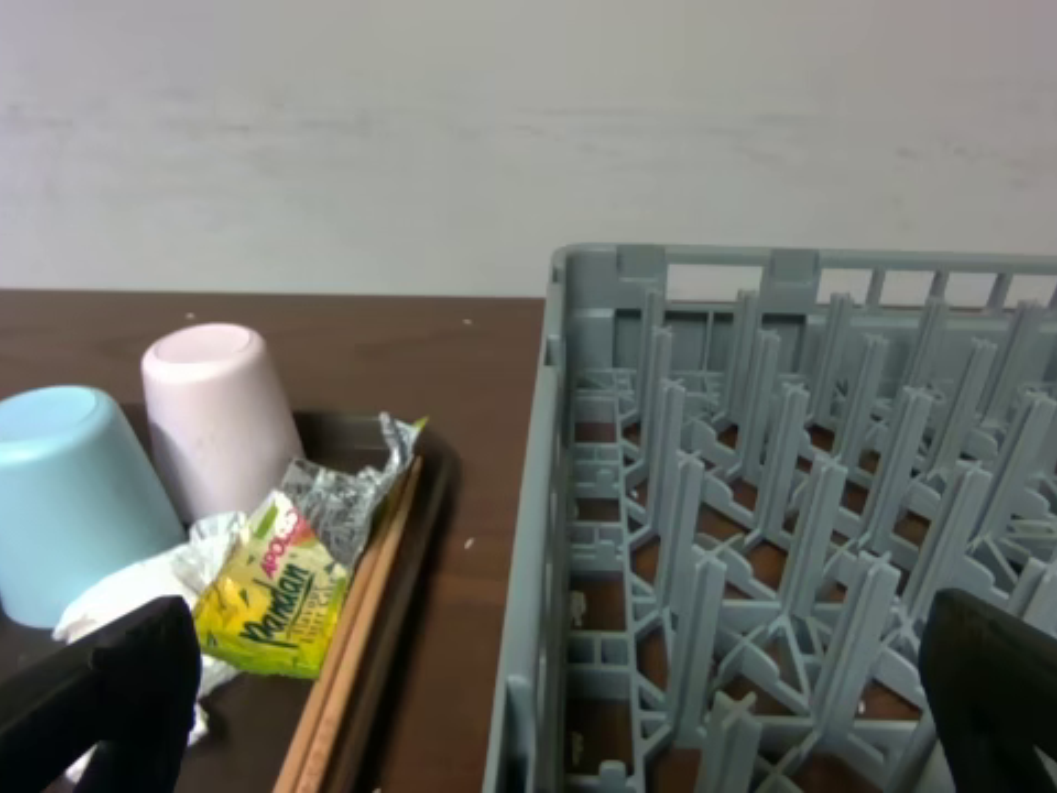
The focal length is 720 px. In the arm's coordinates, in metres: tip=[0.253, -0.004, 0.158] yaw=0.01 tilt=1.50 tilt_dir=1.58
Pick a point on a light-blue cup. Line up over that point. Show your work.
Light-blue cup: pixel (73, 514)
Spot straight below the gripper: below the picture
Offset right in the picture ≈ -0.195 m
Offset up in the picture ≈ 0.155 m
Picture right, in the arm's axes = (cos(yaw), sin(yaw)) = (cos(0.01), sin(0.01)) = (1.000, 0.010)
Picture up, in the arm's axes = (-sin(yaw), cos(yaw)) = (-0.010, 1.000)
Move = offset right × picture right + offset up × picture up = -0.195 × (1.000, 0.010) + 0.155 × (-0.010, 1.000) = (-0.197, 0.153) m
Goal = tip + move = (0.253, -0.004) + (-0.197, 0.153) = (0.056, 0.149) m
Distance to move = √((-0.197)² + 0.153²) = 0.249 m
Lined up before moving (within 0.02 m)? 0.249 ≥ 0.02, so no
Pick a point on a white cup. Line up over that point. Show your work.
White cup: pixel (225, 443)
Spot straight below the gripper: below the picture
Offset right in the picture ≈ -0.161 m
Offset up in the picture ≈ 0.215 m
Picture right, in the arm's axes = (cos(yaw), sin(yaw)) = (cos(0.01), sin(0.01)) = (1.000, 0.010)
Picture up, in the arm's axes = (-sin(yaw), cos(yaw)) = (-0.010, 1.000)
Move = offset right × picture right + offset up × picture up = -0.161 × (1.000, 0.010) + 0.215 × (-0.010, 1.000) = (-0.163, 0.213) m
Goal = tip + move = (0.253, -0.004) + (-0.163, 0.213) = (0.090, 0.209) m
Distance to move = √((-0.163)² + 0.213²) = 0.268 m
Lined up before moving (within 0.02 m)? 0.268 ≥ 0.02, so no
